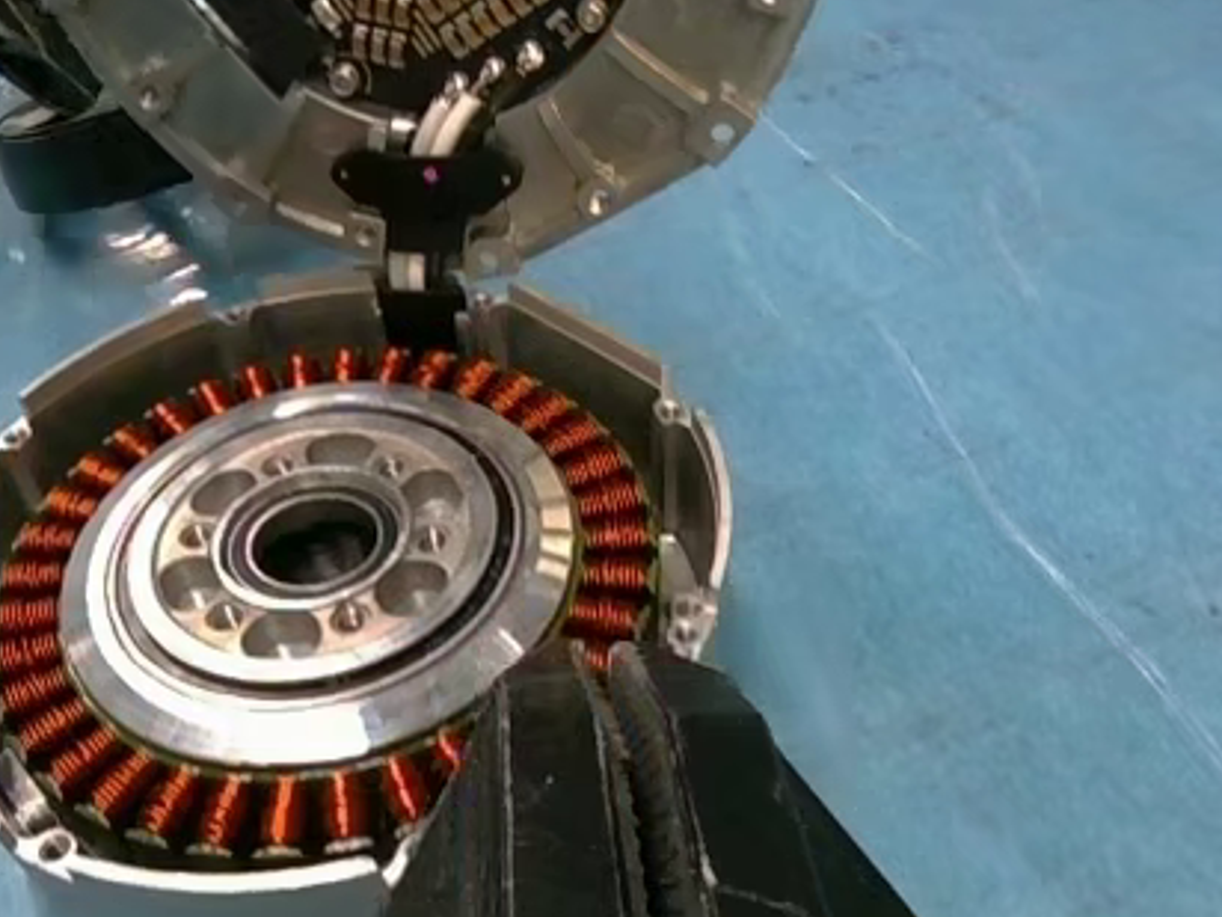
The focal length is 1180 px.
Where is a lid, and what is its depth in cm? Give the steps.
Pixel: (585, 19)
Edges: (93, 65), (784, 65)
Apparent span = 784 - 93 = 691 px
Actual span ≈ 8.3 cm
Depth = focal length * actual span / apparent span = 1180 * 8.3 / 691 = 14.2 cm
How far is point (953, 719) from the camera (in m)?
0.14
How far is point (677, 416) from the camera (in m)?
0.14
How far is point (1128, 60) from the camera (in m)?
0.25
